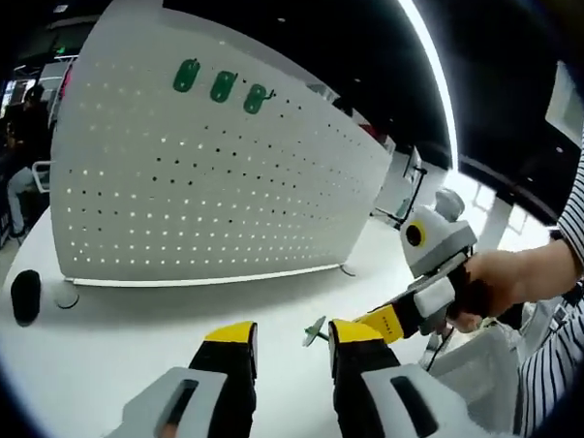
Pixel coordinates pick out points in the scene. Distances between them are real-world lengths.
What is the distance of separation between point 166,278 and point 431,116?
4.178 metres

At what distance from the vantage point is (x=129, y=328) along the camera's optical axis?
0.589 feet

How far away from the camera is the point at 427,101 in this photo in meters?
2.391

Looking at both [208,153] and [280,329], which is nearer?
[208,153]

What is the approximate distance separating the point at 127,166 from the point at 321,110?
1.023 feet

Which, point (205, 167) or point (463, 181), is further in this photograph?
point (463, 181)

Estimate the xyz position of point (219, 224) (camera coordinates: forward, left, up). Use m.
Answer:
(0.307, 0.114, -0.008)

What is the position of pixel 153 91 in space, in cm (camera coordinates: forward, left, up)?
(16.6, 16.3, 15.3)

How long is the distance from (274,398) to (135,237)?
11.17 inches

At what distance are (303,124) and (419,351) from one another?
0.523 meters

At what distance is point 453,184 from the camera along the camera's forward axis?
3.874 m

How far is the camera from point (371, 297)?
0.499 m

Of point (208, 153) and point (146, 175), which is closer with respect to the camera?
point (146, 175)

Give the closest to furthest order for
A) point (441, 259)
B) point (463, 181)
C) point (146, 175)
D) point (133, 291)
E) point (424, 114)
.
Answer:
point (441, 259)
point (146, 175)
point (133, 291)
point (424, 114)
point (463, 181)

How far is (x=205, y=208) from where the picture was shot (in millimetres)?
282

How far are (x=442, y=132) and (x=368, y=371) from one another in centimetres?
457.4

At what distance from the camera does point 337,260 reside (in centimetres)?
59.2

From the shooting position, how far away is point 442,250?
152 mm

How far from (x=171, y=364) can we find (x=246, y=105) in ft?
1.150

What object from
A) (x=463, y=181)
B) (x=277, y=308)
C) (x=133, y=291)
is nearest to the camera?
(x=133, y=291)

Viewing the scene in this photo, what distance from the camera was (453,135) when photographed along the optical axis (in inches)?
102.60

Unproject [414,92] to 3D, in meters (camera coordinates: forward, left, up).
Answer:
(2.348, -1.914, 2.009)

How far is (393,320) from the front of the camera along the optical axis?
0.376 feet
